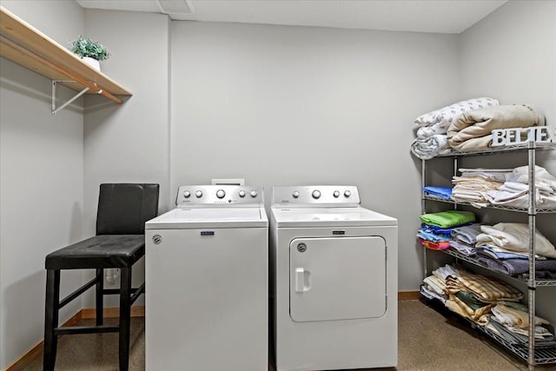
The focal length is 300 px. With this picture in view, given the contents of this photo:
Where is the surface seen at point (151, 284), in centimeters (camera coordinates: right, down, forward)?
(-67, 53, 160)

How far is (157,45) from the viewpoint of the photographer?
2.35 metres

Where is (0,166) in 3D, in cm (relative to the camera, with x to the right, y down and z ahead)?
(-144, -10, 156)

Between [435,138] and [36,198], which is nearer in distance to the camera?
[36,198]

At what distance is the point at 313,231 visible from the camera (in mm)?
1669

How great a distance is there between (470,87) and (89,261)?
3.10 m

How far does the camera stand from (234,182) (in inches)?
95.0

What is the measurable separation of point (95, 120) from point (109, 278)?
1.20m

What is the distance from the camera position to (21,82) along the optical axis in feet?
5.52

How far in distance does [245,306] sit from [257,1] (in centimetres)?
208

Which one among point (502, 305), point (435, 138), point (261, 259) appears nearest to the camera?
point (261, 259)

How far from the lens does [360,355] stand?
1685mm

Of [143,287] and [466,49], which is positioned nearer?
[143,287]

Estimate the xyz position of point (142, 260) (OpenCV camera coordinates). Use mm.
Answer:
(-1072, 593, 2385)

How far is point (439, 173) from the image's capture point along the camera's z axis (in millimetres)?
2719

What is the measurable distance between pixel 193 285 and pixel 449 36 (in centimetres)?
295

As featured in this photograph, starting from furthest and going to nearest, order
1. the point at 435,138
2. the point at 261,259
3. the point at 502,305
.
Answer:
the point at 435,138 > the point at 502,305 > the point at 261,259

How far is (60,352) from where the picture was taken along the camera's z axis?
188 centimetres

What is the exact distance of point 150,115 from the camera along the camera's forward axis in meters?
2.35

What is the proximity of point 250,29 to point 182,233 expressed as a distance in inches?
72.1

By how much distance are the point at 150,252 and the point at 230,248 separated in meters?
0.42

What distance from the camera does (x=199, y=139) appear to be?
8.14 ft

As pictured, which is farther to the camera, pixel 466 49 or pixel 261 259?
pixel 466 49
